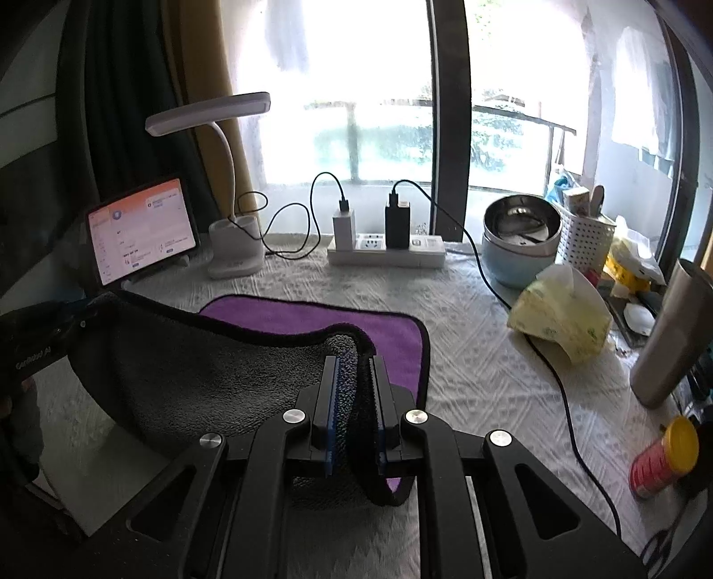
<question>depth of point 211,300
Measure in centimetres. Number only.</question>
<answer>36.6</answer>
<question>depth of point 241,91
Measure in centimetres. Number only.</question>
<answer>45.3</answer>
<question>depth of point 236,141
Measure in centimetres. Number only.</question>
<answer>43.0</answer>
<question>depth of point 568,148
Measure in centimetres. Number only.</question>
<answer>128.8</answer>
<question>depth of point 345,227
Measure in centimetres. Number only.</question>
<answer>41.3</answer>
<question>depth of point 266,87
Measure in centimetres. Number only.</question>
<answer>45.3</answer>
